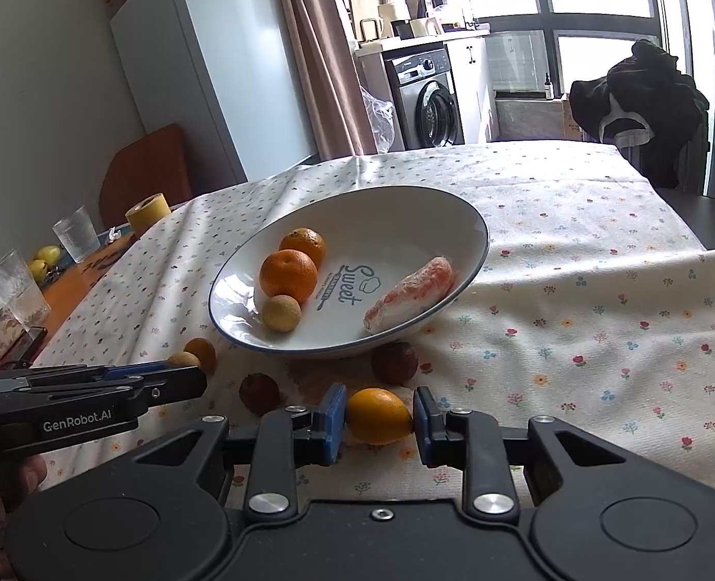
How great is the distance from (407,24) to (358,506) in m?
2.196

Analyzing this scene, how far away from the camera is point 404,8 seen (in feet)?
6.067

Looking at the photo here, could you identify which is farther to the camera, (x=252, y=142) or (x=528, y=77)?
(x=528, y=77)

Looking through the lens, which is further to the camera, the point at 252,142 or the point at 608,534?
the point at 252,142

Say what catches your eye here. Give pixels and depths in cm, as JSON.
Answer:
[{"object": "small yellow-orange citrus", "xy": [379, 416], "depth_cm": 11.9}]

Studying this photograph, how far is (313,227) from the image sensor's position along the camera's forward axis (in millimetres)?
350

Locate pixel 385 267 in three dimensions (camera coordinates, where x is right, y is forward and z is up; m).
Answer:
(0.022, 0.301, 0.018)

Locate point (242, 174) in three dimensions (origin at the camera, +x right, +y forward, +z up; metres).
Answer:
(-0.355, 1.098, 0.353)

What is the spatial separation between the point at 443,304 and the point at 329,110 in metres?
1.234

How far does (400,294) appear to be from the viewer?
226mm

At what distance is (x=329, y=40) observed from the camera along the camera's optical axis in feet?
3.766

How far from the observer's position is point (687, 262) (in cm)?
19.5

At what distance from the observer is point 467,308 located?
0.805 feet

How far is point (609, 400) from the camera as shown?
0.160 meters

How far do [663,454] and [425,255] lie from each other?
21.8 cm

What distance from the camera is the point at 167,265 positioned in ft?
1.359

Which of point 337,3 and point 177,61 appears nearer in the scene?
point 177,61

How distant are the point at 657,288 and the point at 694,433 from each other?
110 mm
